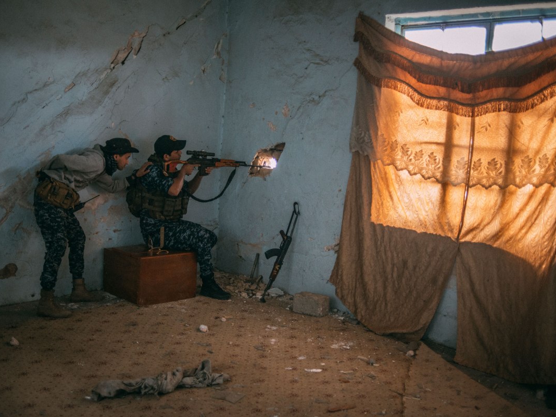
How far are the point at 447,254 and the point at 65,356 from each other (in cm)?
290

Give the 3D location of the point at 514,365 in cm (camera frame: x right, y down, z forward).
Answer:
(164, 109, 340)

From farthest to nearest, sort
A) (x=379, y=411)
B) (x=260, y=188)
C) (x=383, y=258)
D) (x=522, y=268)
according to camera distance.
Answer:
1. (x=260, y=188)
2. (x=383, y=258)
3. (x=522, y=268)
4. (x=379, y=411)

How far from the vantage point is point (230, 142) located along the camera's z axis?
18.0 feet

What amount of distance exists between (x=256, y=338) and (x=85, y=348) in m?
1.28

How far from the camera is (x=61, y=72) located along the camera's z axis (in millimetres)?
4159

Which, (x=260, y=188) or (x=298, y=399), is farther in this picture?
(x=260, y=188)

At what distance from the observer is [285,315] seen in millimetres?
4440

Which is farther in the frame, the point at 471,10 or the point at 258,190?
the point at 258,190

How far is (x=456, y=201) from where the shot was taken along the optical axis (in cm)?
375

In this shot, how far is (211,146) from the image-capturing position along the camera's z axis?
5.51 m

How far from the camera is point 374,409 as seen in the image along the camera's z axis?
288cm

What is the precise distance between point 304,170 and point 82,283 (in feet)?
7.66

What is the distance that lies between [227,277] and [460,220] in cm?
263

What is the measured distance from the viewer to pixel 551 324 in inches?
127

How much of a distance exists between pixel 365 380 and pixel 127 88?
339cm

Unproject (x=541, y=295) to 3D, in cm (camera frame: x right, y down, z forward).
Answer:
(177, 59, 329)

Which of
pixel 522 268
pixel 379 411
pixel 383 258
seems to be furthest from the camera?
pixel 383 258

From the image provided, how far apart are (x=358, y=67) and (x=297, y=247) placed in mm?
1800

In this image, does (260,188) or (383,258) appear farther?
(260,188)

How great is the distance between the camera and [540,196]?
3.31 metres

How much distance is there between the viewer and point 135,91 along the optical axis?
15.5 ft

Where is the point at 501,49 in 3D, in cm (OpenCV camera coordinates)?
(169, -120, 369)
